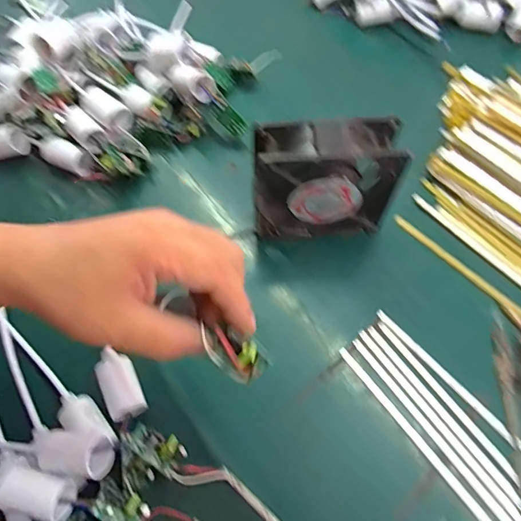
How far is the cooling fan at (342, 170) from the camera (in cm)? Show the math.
Edge pixels: (254, 161), (410, 161)
Physical size ≈ 13.6 cm
Size in pixels = 410 - 254 = 156 px
Focal length ≈ 450 px
Depth = focal length * physical size / size in pixels = 450 * 13.6 / 156 = 39.2 cm
